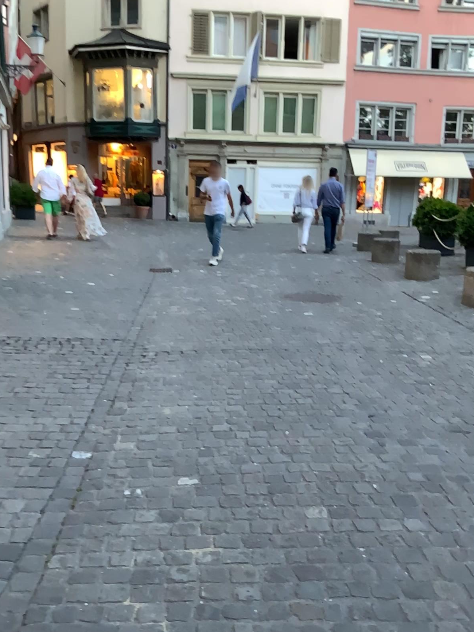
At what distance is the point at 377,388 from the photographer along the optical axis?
414 centimetres

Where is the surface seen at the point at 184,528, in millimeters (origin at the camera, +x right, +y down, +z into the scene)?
(-200, 807, 2406)

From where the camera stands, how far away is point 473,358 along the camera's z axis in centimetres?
497

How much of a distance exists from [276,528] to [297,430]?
1.03 meters

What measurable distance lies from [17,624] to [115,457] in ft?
3.89

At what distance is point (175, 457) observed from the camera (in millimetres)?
3057

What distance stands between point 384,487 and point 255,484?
557 millimetres

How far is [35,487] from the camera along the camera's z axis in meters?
2.73

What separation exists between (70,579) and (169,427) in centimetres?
137

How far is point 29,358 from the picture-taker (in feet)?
15.1

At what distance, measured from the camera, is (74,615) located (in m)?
1.92

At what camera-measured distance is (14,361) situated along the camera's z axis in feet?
14.8

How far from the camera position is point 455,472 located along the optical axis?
2.92 m

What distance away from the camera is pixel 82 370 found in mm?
4378

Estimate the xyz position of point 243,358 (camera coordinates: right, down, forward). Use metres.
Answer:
(0.05, 0.32, 4.75)

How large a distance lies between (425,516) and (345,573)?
1.80 ft

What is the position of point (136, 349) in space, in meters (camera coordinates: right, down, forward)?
(-0.78, 0.26, 4.92)
